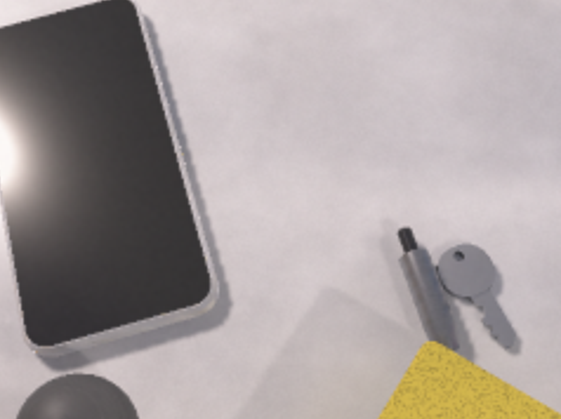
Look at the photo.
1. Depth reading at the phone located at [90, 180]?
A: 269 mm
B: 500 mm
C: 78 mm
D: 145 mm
A
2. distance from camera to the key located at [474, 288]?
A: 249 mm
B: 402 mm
A
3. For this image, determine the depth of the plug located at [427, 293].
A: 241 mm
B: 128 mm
A
